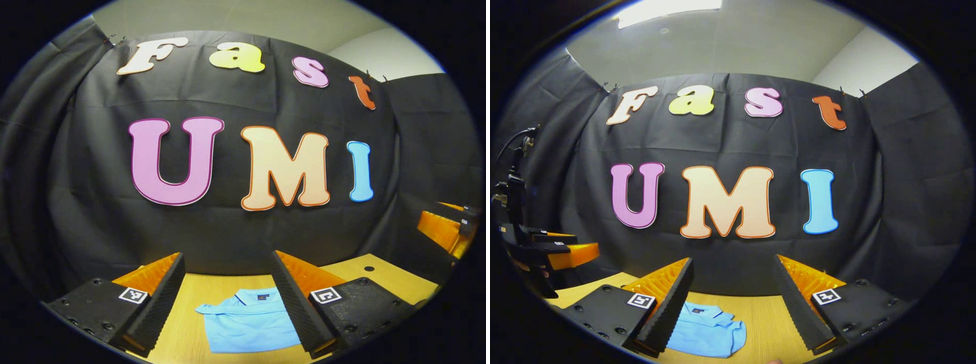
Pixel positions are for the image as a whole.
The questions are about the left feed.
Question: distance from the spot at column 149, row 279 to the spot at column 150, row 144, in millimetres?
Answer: Around 479 mm, point to point.

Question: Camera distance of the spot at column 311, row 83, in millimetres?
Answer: The camera is 593 mm from the spot at column 311, row 83.

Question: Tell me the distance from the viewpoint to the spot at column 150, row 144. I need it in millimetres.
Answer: Its depth is about 448 mm.

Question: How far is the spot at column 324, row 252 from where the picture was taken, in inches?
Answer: 22.3 in.

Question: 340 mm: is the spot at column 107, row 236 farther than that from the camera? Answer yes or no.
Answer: Yes.

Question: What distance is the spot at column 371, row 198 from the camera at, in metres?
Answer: Roughly 0.569 m from the viewpoint.

